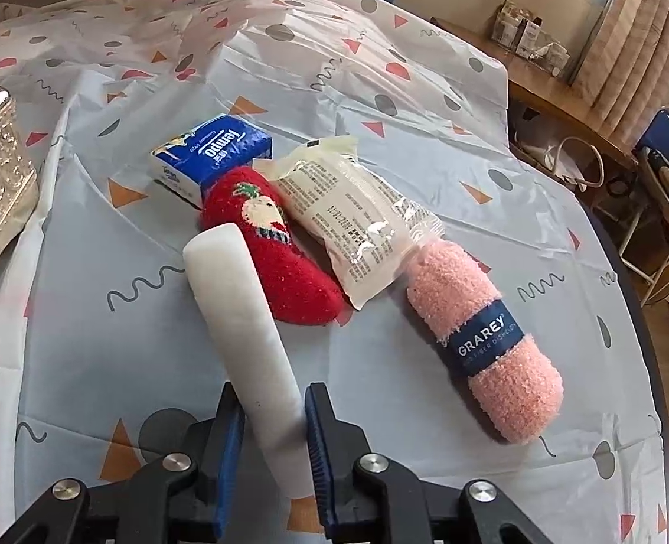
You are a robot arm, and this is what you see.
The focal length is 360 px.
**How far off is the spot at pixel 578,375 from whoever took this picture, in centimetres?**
It's 22.6cm away.

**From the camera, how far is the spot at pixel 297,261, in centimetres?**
Its depth is about 18.5cm.

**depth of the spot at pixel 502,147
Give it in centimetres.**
Estimated at 47.2cm.

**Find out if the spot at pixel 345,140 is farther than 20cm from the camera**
yes

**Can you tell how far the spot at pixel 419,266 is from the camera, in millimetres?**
The camera is 204mm from the spot at pixel 419,266.

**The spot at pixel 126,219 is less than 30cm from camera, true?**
yes

